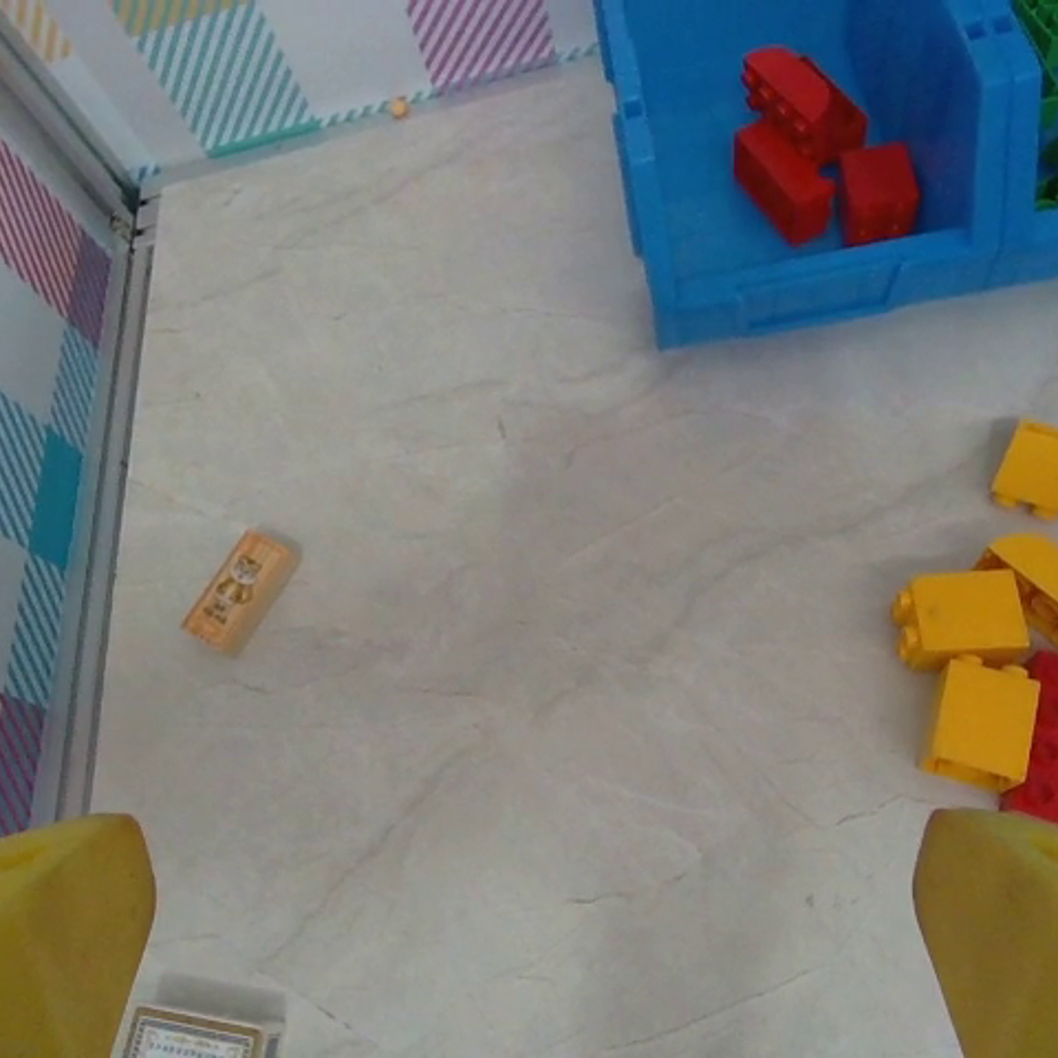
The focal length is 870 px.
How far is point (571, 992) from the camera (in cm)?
33.7
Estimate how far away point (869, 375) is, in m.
0.421
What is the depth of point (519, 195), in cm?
52.4
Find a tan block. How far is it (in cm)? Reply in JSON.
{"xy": [241, 589], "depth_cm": 43.1}
